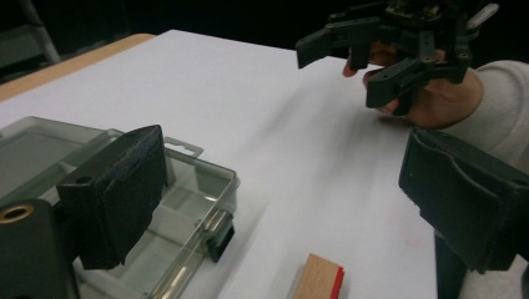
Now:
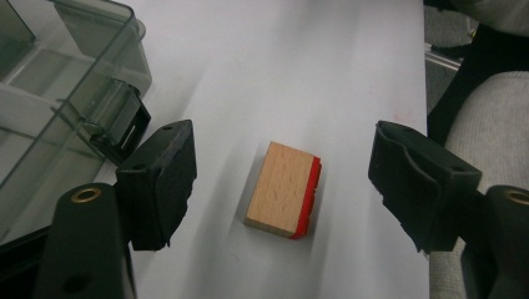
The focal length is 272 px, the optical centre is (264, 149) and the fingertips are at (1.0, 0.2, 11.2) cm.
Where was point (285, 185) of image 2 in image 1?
[318, 284]
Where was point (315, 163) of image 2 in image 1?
[339, 271]
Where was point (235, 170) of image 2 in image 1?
[285, 271]
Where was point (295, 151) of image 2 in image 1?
[326, 261]
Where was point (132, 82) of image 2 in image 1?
[229, 210]
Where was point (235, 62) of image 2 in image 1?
[288, 198]
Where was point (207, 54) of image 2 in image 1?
[271, 192]
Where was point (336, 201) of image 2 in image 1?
out of view
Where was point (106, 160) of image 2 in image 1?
[207, 256]
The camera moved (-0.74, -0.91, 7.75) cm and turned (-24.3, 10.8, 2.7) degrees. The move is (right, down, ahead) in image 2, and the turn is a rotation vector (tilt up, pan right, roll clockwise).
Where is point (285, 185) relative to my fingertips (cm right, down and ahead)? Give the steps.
Match in image 1: (318, 284)
Lens distortion: small
Corrected for the turn = (318, 284) rotated by (24.3, -10.8, -2.7) degrees = (266, 156)
Parallax in y = 156 - 185 = -29 px
Pixels from centre = 156 - 149 = 7 px
Depth = (focal length · move down - pixels from centre · move ahead) / parallax = (272 · (-0.91) - 7 · 7.75) / (-29) = (-247.52 - 54.25) / (-29) = -301.77 / (-29) = 10.4 cm
Right of the camera = (x - centre x) · depth / focal length = (285 - 264) · 10.4 / 272 = 0.8 cm
Down from the camera = (y - centre y) · depth / focal length = (185 - 149) · 10.4 / 272 = 1.4 cm
Offset = (right, down, depth) - fingertips = (0.8, 1.4, 10.4) - (1.0, 0.2, 11.2) = (-0.2, 1.2, -0.8) cm
Between the fingers? yes
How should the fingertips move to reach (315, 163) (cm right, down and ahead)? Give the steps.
Match in image 1: (339, 271)
Lens distortion: small
Corrected for the turn = (339, 271) rotated by (24.3, -10.8, -2.7) degrees = (284, 144)
Parallax in x = 284 - 315 = -31 px
Pixels from centre = 284 - 264 = 20 px
Depth = (focal length · move right - pixels from centre · move ahead) / parallax = (272 · (-0.74) - 20 · 7.75) / (-31) = (-201.28 - 155) / (-31) = -356.28 / (-31) = 11.5 cm
Right of the camera = (x - centre x) · depth / focal length = (315 - 264) · 11.5 / 272 = 2.2 cm
Down from the camera = (y - centre y) · depth / focal length = (163 - 149) · 11.5 / 272 = 0.6 cm
Offset = (right, down, depth) - fingertips = (2.2, 0.6, 11.5) - (1.0, 0.2, 11.2) = (1.2, 0.4, 0.3) cm
Between the fingers? yes
